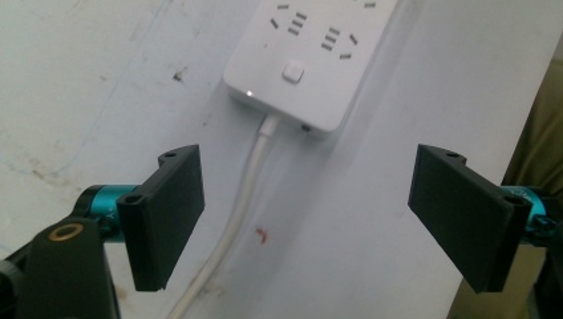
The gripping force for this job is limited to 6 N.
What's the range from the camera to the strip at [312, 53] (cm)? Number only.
19.5

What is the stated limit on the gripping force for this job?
6 N

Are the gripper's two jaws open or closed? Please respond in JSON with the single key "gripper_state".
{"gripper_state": "open"}

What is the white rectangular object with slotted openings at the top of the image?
A power strip

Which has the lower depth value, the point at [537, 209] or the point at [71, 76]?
point at [537, 209]

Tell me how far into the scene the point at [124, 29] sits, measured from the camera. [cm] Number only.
22.7

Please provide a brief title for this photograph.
Gripper Above a White Work Surface

